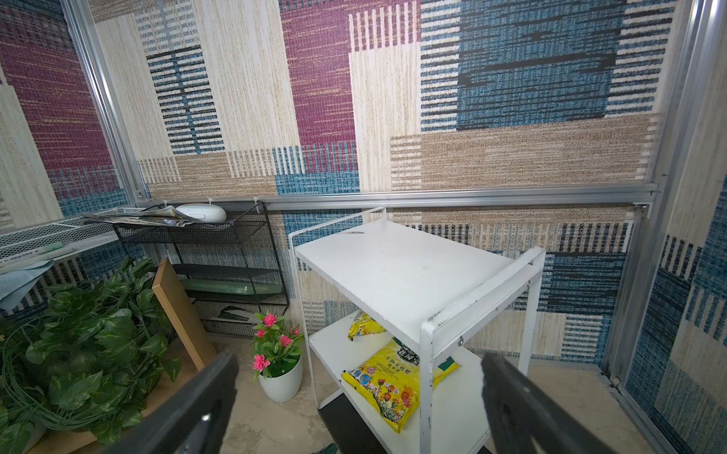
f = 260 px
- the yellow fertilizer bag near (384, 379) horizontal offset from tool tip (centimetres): 3.5 right
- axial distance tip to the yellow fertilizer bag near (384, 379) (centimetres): 18.1
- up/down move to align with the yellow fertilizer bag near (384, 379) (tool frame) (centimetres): 27.1 down
